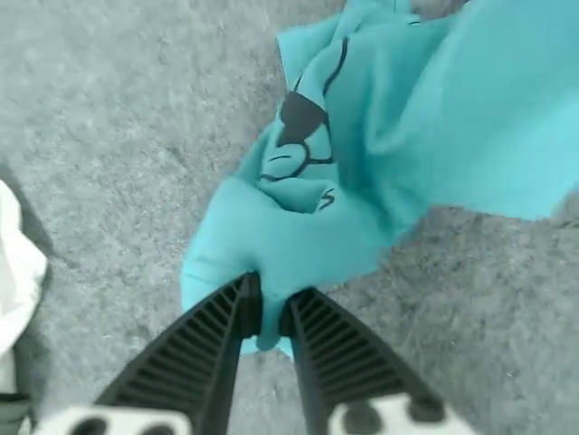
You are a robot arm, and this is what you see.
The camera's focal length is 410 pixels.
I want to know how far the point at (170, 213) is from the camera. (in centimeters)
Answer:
26.6 centimeters
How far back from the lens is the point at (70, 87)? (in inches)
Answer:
10.7 inches
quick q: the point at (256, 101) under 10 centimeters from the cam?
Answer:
no
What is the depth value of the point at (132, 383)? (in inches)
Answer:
3.3 inches
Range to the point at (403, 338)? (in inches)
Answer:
9.9 inches
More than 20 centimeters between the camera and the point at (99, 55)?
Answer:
yes
